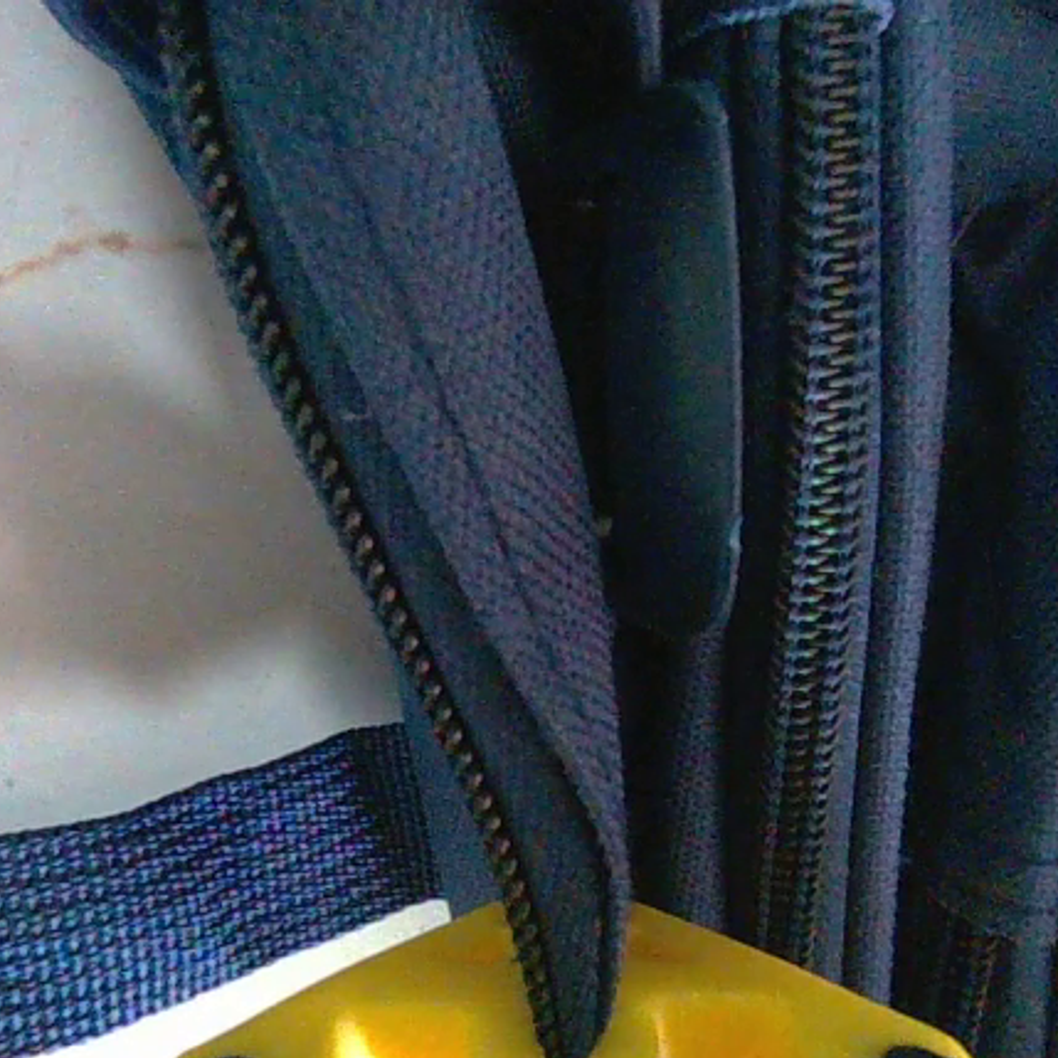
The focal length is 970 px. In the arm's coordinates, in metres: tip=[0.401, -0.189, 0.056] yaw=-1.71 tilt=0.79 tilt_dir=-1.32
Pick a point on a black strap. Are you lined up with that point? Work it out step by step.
Black strap: at (60, 926)
Going straight down, the gripper lands at: (405, 858)
Error right in the picture ≈ -0.036 m
Error up in the picture ≈ 0.002 m
Picture right, in the arm's axes = (cos(yaw), sin(yaw)) = (cos(-1.71), sin(-1.71)) = (-0.139, -0.990)
Picture up, in the arm's axes = (-sin(yaw), cos(yaw)) = (0.990, -0.139)
Move = error right × picture right + error up × picture up = -0.036 × (-0.139, -0.990) + 0.002 × (0.990, -0.139) = (0.007, 0.035) m
Goal = tip + move = (0.401, -0.189) + (0.007, 0.035) = (0.408, -0.154) m
Length of the move = √(0.007² + 0.035²) = 0.036 m
Lined up (within 0.02 m)? 0.036 ≥ 0.02, so no
